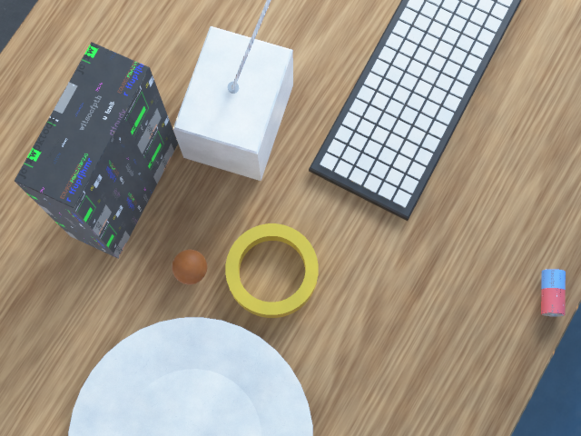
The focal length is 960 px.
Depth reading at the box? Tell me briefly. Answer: It's about 0.901 m away.
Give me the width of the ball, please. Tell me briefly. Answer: Roughly 0.038 m.
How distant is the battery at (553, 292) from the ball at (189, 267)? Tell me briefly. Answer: Just about 0.407 m.
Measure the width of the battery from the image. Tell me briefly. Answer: Somewhere near 0.026 m.
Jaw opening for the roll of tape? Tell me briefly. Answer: 0.104 m wide.
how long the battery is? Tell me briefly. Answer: Somewhere around 0.053 m.
